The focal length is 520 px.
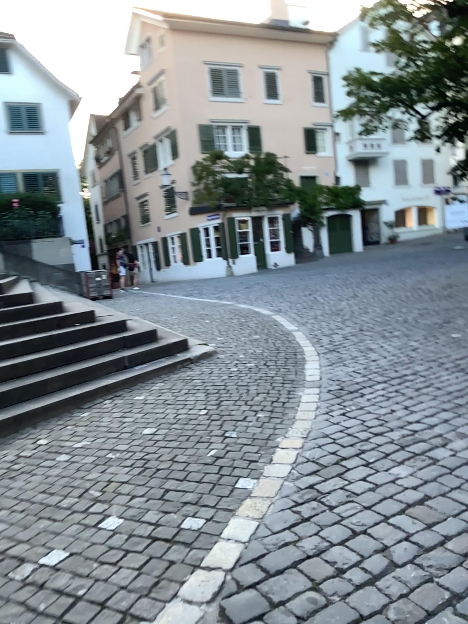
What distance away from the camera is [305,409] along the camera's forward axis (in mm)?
4059

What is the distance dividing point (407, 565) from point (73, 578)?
138cm

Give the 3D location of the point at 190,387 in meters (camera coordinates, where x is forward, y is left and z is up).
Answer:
(4.90, 0.41, -0.78)

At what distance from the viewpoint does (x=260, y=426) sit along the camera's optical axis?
379cm

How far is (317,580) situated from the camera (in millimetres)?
2031

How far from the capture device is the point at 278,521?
98.3 inches

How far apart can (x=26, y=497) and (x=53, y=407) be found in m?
1.68

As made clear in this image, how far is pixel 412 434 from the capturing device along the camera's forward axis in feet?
10.8

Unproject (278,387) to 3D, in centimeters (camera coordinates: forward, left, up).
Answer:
(468, -41, -75)

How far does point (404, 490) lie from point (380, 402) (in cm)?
141

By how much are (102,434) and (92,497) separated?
100 cm

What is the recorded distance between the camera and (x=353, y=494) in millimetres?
2641

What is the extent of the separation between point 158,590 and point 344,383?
2896mm

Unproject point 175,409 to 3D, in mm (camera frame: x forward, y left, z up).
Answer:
(4312, 479, -870)

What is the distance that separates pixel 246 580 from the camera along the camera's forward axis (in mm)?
2086

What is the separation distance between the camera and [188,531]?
248cm

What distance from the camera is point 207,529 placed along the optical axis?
250 cm
